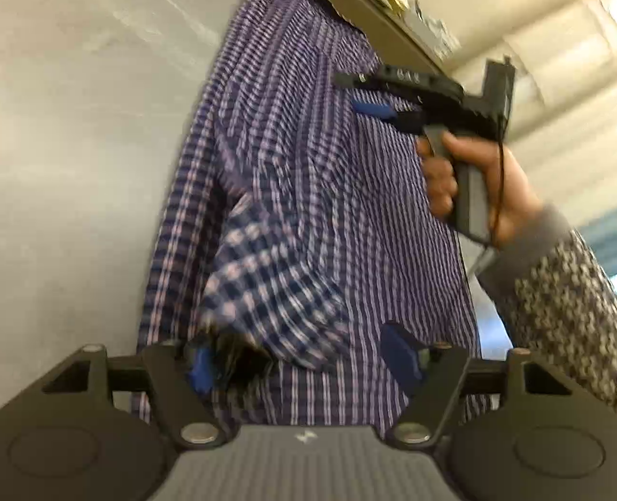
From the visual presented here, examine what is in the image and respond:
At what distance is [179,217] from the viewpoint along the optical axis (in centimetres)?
17.3

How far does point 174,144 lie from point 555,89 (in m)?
2.066

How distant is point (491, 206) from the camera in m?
0.295

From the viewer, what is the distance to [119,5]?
210 mm

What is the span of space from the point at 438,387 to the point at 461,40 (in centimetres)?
217.4

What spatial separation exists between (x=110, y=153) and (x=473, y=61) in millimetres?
2057

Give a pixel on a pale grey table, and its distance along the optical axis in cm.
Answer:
[41, 135], 14.1 cm

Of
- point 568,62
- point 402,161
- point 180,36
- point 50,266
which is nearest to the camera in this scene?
point 50,266

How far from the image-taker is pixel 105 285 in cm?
14.2

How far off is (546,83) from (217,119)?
1.965 metres

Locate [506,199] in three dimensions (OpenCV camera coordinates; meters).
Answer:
(0.178, -0.046, 0.285)

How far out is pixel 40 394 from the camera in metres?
0.059

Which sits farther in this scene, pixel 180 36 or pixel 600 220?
pixel 600 220

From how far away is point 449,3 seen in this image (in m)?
1.463

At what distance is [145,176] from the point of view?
0.586 ft

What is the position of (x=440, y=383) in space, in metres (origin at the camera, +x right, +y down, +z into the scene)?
(0.031, 0.031, 0.077)

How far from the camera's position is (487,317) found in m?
0.461

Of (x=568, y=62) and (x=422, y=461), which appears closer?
(x=422, y=461)
